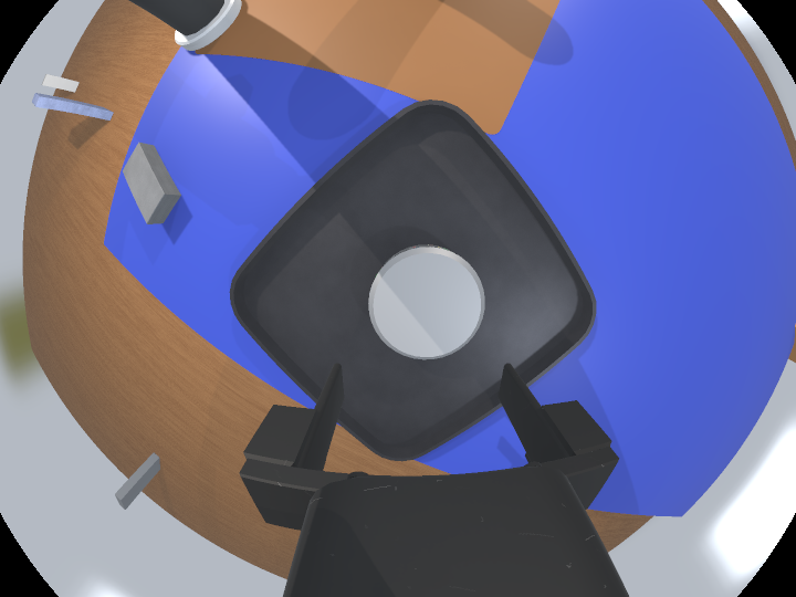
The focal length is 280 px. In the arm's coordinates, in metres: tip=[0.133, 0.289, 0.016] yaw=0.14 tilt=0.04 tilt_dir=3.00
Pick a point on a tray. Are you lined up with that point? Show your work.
Tray: at (387, 213)
Where the gripper would land: (417, 312)
Gap right in the image ≈ -0.025 m
Gap up in the image ≈ 0.070 m
Image right, in the arm's axes = (cos(yaw), sin(yaw)) = (cos(0.14), sin(0.14)) = (0.990, 0.140)
Image up, in the arm's axes = (-sin(yaw), cos(yaw)) = (-0.140, 0.990)
Move = gap right · image right + gap up · image up = -0.025 · (0.990, 0.140) + 0.070 · (-0.140, 0.990) = (-0.035, 0.066) m
Target = tip + move = (0.133, 0.289) + (-0.035, 0.066) = (0.098, 0.355) m
Length of the move = √((-0.035)² + 0.066²) = 0.075 m
Lined up (within 0.02 m)? 0.075 ≥ 0.02, so no
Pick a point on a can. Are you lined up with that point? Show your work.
Can: at (426, 302)
Where the gripper would land: (417, 312)
Gap right in the image ≈ 0.005 m
Gap up in the image ≈ 0.007 m
Image right, in the arm's axes = (cos(yaw), sin(yaw)) = (cos(0.14), sin(0.14)) = (0.990, 0.140)
Image up, in the arm's axes = (-sin(yaw), cos(yaw)) = (-0.140, 0.990)
Move = gap right · image right + gap up · image up = 0.005 · (0.990, 0.140) + 0.007 · (-0.140, 0.990) = (0.004, 0.008) m
Target = tip + move = (0.133, 0.289) + (0.004, 0.008) = (0.137, 0.297) m
Length of the move = √(0.004² + 0.008²) = 0.009 m
Lined up (within 0.02 m)? 0.009 < 0.02, so yes
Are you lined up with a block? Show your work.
Block: at (150, 184)
Where the gripper would land: (417, 312)
Gap right in the image ≈ -0.267 m
Gap up in the image ≈ 0.121 m
Image right, in the arm's axes = (cos(yaw), sin(yaw)) = (cos(0.14), sin(0.14)) = (0.990, 0.140)
Image up, in the arm's axes = (-sin(yaw), cos(yaw)) = (-0.140, 0.990)
Move = gap right · image right + gap up · image up = -0.267 · (0.990, 0.140) + 0.121 · (-0.140, 0.990) = (-0.281, 0.082) m
Target = tip + move = (0.133, 0.289) + (-0.281, 0.082) = (-0.148, 0.371) m
Length of the move = √((-0.281)² + 0.082²) = 0.293 m
Lined up (within 0.02 m)? 0.293 ≥ 0.02, so no
